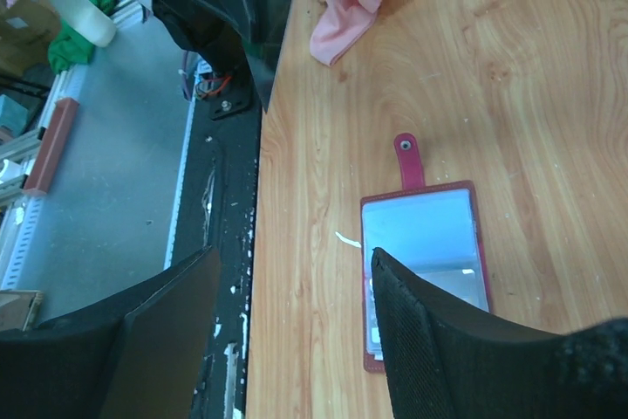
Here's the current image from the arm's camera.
The card holder at pixel <421, 218> is located 20.9 centimeters from the end effector's fingertips.
